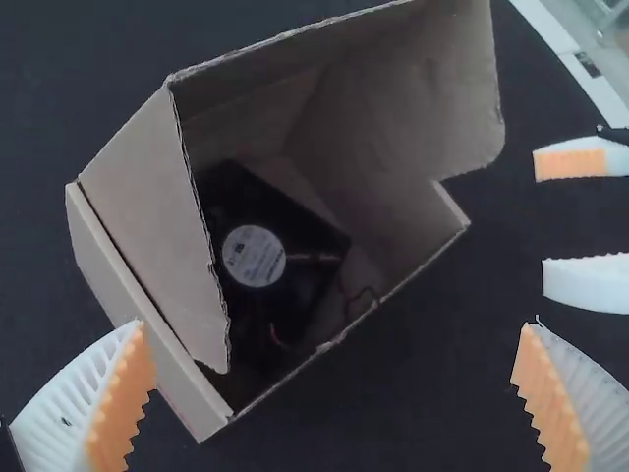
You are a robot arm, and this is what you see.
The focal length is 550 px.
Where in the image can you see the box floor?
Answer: (362, 272)
